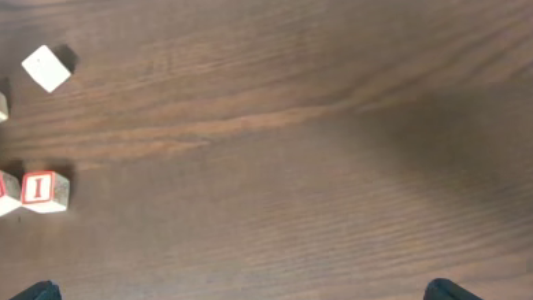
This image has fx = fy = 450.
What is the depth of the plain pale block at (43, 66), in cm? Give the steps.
Real size ≈ 4.0 cm
Opposite edges: (32, 53), (59, 84)
Size in pixels = √((59 - 32)² + (84 - 53)²) = 41 px
Depth = focal length · real size / size in pixels = 450 · 4.0 / 41 = 43.9 cm
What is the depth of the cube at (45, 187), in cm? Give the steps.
Real size ≈ 3.9 cm
Opposite edges: (45, 171), (45, 213)
Size in pixels = 213 - 171 = 42 px
Depth = focal length · real size / size in pixels = 450 · 3.9 / 42 = 41.8 cm
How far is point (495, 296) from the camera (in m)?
0.343
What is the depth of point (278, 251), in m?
0.380
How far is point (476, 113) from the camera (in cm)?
39.6
